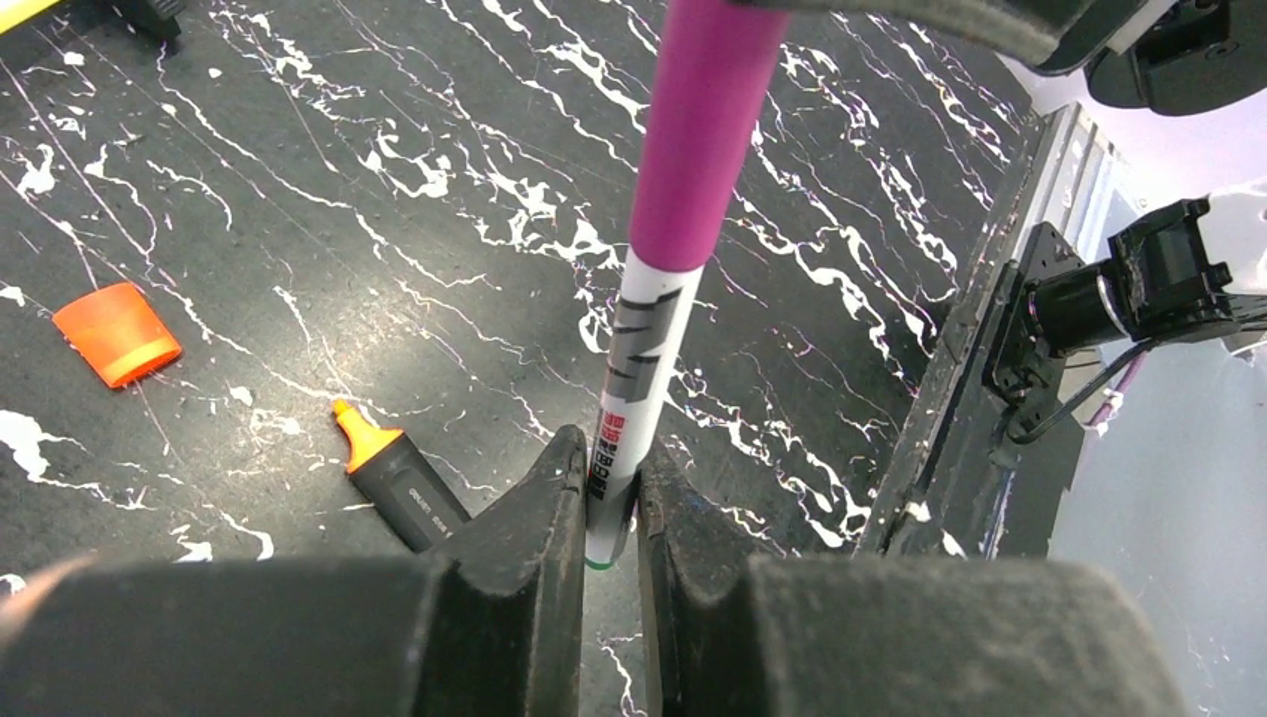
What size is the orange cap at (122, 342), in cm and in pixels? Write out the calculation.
True size ~ 3.4 cm
Edges: (87, 294), (145, 372)
Apparent size = sqrt((145 - 87)**2 + (372 - 294)**2) = 97 px
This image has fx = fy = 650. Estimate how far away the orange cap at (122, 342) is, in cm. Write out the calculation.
Depth = focal length * true size / apparent size = 650 * 3.4 / 97 = 22.8 cm
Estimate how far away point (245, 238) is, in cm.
27.3
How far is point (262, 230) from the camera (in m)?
0.277
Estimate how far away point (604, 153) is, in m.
0.373
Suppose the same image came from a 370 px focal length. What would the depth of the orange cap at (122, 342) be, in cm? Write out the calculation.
Depth = focal length * true size / apparent size = 370 * 3.4 / 97 = 13.0 cm
